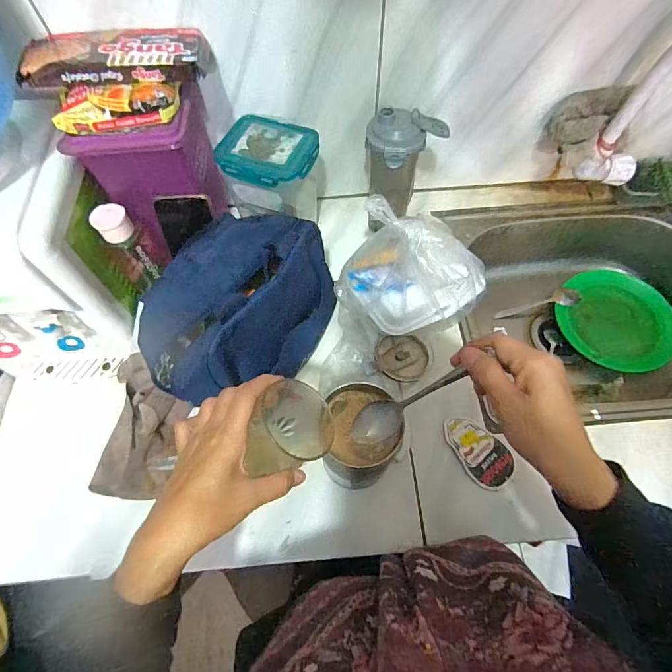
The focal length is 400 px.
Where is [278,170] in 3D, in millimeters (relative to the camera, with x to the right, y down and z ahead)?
(-75, -216, 526)

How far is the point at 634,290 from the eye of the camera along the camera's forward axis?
2.579 feet

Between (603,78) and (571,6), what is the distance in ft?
0.418

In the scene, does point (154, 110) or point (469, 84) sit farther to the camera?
point (469, 84)

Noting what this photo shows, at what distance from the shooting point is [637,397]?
2.585 ft

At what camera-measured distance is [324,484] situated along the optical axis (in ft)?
1.743

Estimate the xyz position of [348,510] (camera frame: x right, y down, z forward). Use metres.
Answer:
(0.016, 0.226, 0.521)

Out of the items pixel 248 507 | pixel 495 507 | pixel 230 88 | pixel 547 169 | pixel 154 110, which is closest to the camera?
pixel 248 507

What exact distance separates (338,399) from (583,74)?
0.586m

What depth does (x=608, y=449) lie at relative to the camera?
0.542m

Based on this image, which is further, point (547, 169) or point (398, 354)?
point (547, 169)

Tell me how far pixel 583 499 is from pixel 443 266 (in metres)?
0.299

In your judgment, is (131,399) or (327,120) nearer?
(131,399)

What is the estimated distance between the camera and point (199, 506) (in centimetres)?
27.7

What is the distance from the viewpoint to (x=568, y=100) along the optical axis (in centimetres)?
60.7

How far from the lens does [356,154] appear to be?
0.671 metres

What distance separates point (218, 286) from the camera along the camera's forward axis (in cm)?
49.1

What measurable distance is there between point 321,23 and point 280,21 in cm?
5.1

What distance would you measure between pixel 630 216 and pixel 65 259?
0.916m

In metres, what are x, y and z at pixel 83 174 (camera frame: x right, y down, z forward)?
(-0.326, -0.208, 0.519)

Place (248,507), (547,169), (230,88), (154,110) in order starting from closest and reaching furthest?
(248,507) → (154,110) → (230,88) → (547,169)

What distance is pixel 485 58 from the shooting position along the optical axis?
0.554 m

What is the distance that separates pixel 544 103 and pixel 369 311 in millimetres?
419
